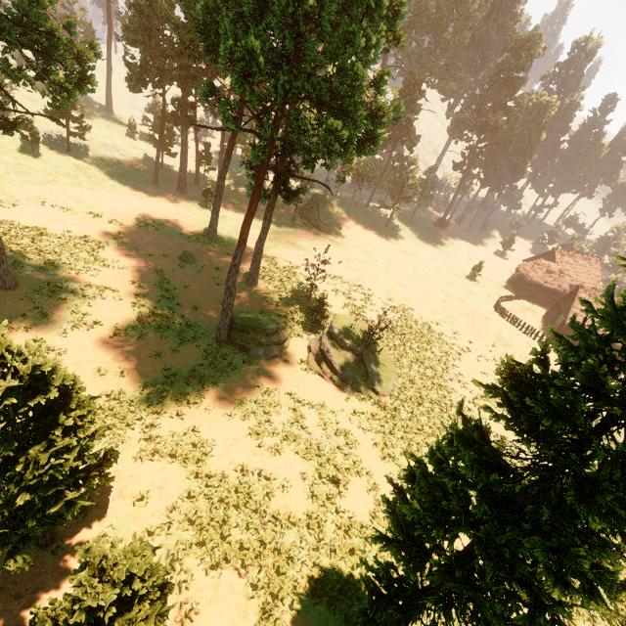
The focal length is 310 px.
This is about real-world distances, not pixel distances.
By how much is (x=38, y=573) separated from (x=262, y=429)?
32.9 ft

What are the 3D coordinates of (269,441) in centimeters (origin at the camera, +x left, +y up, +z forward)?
(243, -718, 1747)

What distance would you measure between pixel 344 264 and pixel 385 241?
20.2 metres

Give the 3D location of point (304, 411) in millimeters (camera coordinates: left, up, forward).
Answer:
(552, -6527, 20781)

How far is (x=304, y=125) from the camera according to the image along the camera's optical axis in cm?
1409

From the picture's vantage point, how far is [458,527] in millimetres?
7074

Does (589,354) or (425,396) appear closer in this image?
(589,354)

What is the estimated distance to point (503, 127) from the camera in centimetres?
5750

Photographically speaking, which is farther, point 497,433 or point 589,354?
point 497,433

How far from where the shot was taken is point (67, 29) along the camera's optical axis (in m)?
15.5

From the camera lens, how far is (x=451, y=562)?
7336mm

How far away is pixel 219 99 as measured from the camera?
14711 mm

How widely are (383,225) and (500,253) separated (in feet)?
106

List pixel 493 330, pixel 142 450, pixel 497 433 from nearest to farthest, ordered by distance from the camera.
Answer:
pixel 142 450 → pixel 497 433 → pixel 493 330

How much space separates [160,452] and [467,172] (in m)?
73.3

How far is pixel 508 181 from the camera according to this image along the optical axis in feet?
238

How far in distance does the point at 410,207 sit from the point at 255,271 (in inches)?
2383

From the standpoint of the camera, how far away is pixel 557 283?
2058 inches

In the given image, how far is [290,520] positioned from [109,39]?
83464 mm

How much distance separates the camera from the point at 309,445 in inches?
716

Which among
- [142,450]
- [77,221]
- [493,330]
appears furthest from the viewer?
[493,330]

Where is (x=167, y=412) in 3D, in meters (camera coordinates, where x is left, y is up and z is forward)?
(8.11, -5.54, 17.47)

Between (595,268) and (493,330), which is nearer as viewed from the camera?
(493,330)
